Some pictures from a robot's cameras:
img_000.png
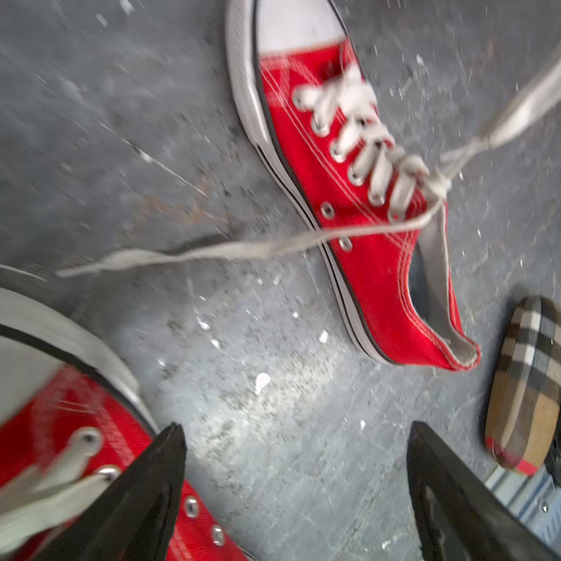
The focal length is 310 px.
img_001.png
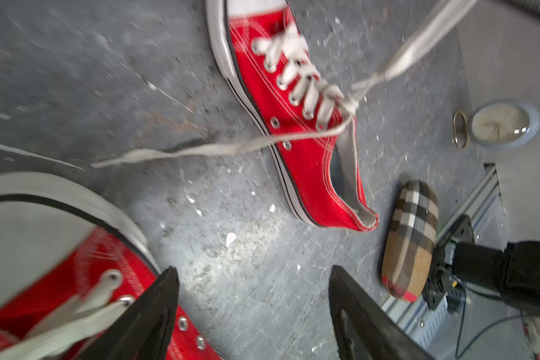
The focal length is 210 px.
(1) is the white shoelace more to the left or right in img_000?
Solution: left
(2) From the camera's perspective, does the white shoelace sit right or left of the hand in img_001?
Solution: left
